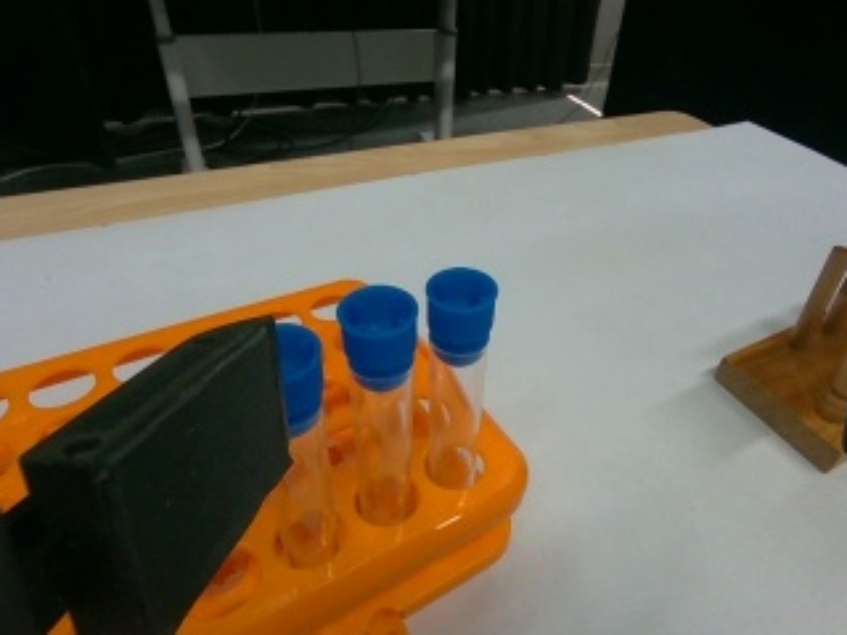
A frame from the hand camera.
Operator: hey which is further back, the blue cap at x=377, y=310 or the orange rack
Robot: the orange rack
Operator: Is the blue cap at x=377, y=310 more than 3 centimetres wide, edge to edge? Answer yes or no.
Robot: no
Operator: Along whichever side is longest, how long is the blue cap at x=377, y=310? Round it.
Robot: 2 centimetres
